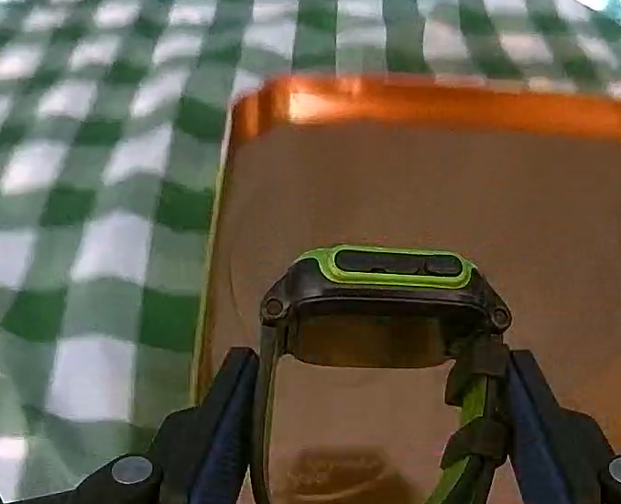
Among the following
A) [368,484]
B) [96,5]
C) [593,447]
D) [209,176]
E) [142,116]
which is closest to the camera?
[593,447]

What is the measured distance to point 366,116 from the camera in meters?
0.288

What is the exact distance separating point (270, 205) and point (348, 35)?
15.4 centimetres

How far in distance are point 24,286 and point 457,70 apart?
266 mm

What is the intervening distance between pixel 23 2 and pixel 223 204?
310 mm

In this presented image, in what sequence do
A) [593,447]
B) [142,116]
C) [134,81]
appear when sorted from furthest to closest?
1. [134,81]
2. [142,116]
3. [593,447]

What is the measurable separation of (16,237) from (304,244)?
129mm

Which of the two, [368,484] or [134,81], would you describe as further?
[134,81]

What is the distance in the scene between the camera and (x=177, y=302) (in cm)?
20.7

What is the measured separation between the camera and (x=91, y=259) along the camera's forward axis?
8.37 inches

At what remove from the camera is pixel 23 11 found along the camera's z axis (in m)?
0.374

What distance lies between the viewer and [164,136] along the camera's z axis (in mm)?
259

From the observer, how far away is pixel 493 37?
35.1 centimetres

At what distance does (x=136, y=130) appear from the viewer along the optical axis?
0.272m

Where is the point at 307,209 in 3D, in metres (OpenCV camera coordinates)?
(-0.001, -0.019, 0.246)

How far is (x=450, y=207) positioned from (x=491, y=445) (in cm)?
16.3

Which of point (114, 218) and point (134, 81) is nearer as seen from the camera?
point (114, 218)

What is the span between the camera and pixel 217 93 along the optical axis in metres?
0.286

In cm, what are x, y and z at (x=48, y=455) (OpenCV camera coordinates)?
(-8.7, 6.7, 16.2)

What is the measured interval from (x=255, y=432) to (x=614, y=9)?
1.484ft

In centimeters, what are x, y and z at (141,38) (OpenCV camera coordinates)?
(-11.4, -13.7, 34.0)

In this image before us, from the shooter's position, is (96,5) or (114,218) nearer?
(114,218)

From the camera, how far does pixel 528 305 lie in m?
0.212
